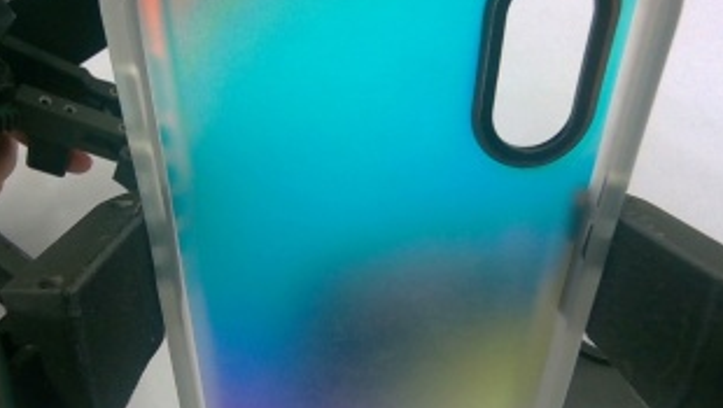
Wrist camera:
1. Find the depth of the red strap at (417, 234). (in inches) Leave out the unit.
not in view
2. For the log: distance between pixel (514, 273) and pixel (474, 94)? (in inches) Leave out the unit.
1.3
